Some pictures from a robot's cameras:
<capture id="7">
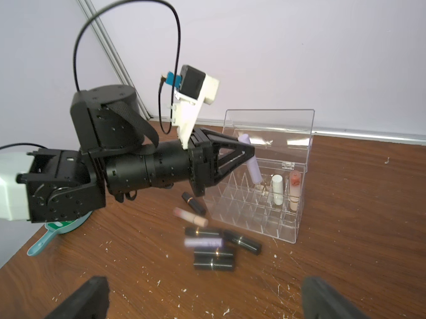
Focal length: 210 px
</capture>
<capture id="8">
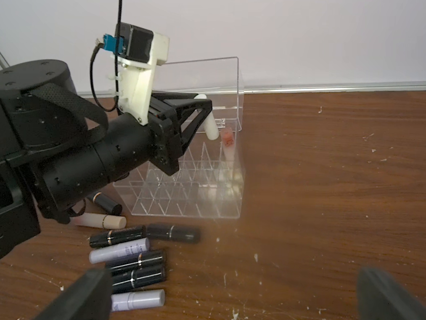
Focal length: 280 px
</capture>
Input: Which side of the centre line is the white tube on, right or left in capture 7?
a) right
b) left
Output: a
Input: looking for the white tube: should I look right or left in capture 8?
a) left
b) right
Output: a
